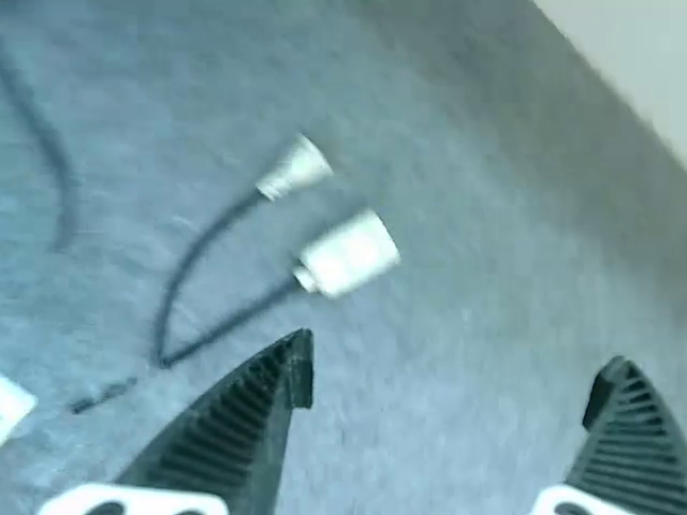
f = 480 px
[request] Tell me how far it is between pixel (296,440) and pixel (50,473). Answer in centimetres.
[reply] 12.6
[request] What distance is pixel (296,440) from the camera at, in centimetres?
[reply] 28.1
[request] How far would I have to move to get from pixel (330,17) to pixel (69,482) in a straight line, in centimetres?
[reply] 29.4
[request] hey which is further back, pixel (97,262) or pixel (595,201)
[reply] pixel (595,201)
[request] What distance separates pixel (50,473) from the camera, in centimetres?
[reply] 24.5
[request] Please give distance of pixel (97,262) from pixel (595,201). Answer in centimetres.
[reply] 32.3
[request] What's the distance from my viewpoint to pixel (50,338), in centimetres?
[reply] 24.6
